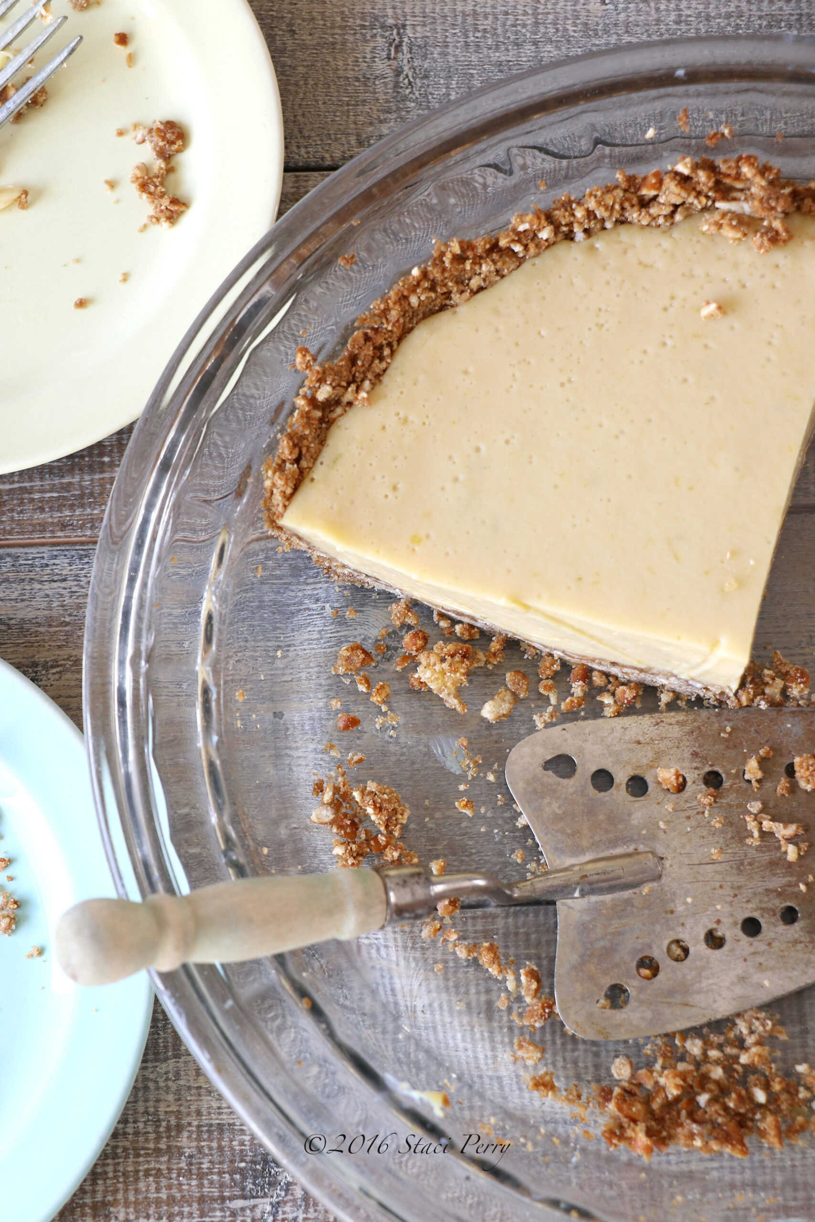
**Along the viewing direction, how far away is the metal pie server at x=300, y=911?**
Approximately 22.5 cm

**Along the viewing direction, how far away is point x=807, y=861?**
Approximately 30.2 cm

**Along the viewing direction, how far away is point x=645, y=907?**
Approximately 30.2 cm

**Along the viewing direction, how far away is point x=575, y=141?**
Approximately 30.0 cm

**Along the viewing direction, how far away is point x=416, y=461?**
Approximately 29.5 cm

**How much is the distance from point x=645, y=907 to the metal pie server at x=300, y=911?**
Approximately 11.6 cm

